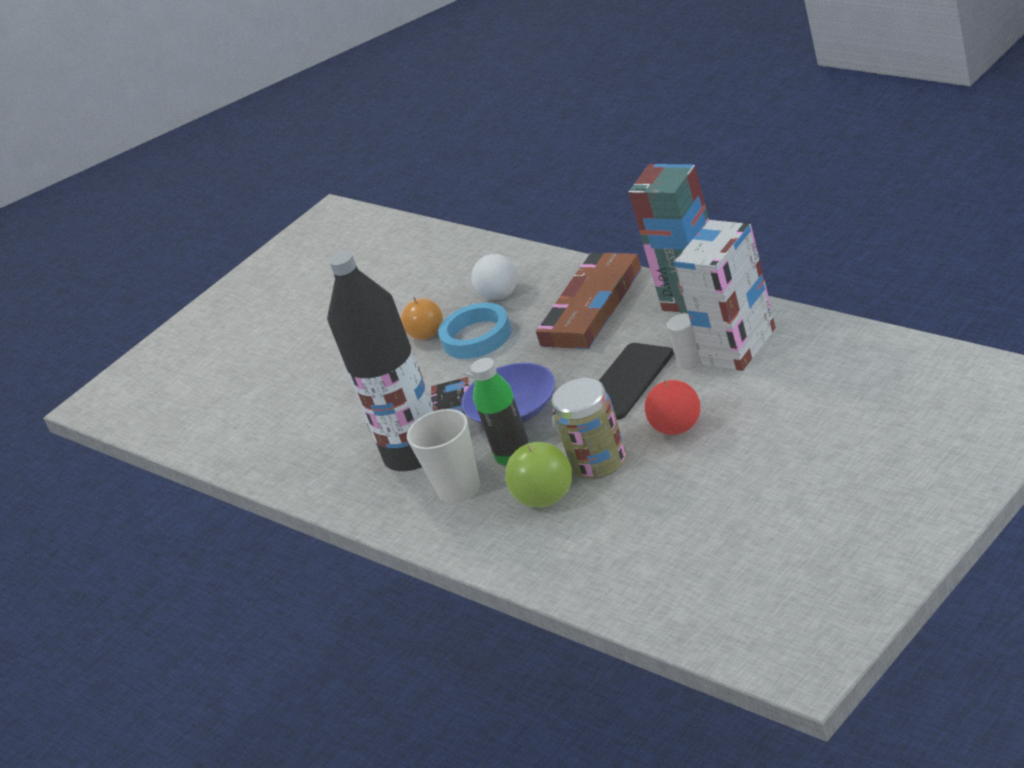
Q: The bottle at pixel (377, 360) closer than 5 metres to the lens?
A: yes
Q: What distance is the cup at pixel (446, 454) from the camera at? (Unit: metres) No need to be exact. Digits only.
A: 2.5
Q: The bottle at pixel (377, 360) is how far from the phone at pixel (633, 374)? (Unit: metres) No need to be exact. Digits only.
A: 0.4
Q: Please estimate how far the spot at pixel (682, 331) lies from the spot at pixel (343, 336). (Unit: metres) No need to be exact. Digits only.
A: 0.4
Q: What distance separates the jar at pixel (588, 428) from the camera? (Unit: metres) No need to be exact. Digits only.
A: 2.5
